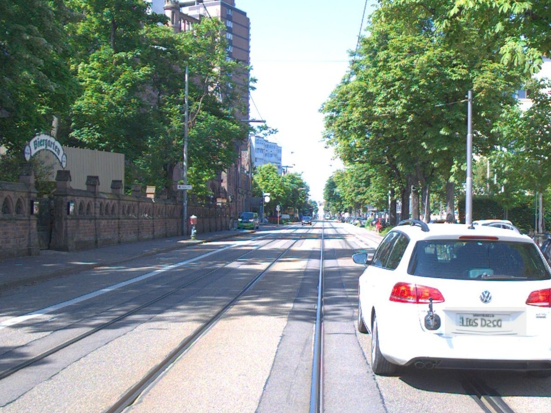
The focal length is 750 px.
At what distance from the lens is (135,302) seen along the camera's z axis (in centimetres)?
1392

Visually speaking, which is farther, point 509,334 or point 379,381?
point 379,381

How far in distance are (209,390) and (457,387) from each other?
217cm

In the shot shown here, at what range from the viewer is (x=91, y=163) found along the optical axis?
40.6m

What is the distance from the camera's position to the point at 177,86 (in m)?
60.5

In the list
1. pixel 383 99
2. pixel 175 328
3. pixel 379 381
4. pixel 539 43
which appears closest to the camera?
pixel 379 381

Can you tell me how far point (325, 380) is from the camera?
713 cm

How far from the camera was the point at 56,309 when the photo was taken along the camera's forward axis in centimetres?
1270

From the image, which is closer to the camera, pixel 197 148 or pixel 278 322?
pixel 278 322

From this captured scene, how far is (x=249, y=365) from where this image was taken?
25.7 ft

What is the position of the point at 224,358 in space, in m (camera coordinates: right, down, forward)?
(-0.55, 1.56, 8.10)

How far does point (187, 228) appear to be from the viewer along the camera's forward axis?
174 ft

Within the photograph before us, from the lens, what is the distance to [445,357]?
5750 mm

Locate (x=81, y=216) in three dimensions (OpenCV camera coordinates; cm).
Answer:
(-764, 39, 3034)

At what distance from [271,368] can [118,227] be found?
28.9 meters

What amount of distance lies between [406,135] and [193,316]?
3356 centimetres

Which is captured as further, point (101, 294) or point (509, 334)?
point (101, 294)

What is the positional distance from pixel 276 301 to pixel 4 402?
7.60 metres

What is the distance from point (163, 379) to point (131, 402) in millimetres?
727

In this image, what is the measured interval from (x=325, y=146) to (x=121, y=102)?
92.3 ft

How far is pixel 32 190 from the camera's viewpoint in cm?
2530

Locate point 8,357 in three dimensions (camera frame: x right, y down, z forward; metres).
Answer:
(-2.92, 1.58, 8.46)

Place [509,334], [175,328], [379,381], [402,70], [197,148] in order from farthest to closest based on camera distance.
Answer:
[197,148] > [402,70] > [175,328] > [379,381] > [509,334]
